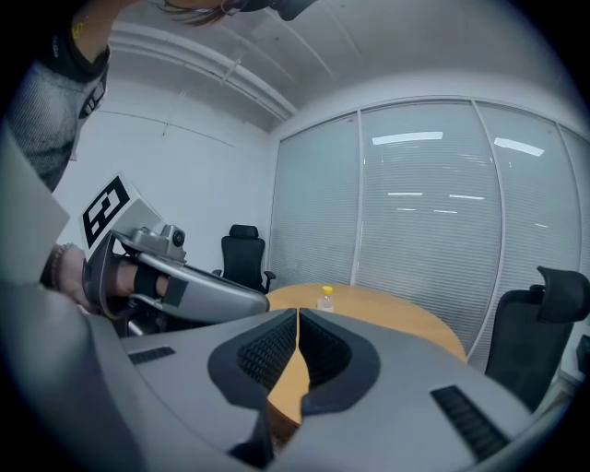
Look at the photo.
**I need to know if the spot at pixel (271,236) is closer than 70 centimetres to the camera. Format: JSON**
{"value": false}

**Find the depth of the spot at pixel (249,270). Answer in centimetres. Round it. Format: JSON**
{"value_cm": 165}

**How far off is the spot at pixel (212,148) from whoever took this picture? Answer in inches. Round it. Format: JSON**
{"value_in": 54}

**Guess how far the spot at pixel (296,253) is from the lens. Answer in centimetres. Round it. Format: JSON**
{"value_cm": 153}

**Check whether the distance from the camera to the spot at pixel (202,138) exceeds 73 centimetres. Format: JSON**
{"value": true}

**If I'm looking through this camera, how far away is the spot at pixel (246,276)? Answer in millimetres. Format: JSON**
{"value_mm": 1632}

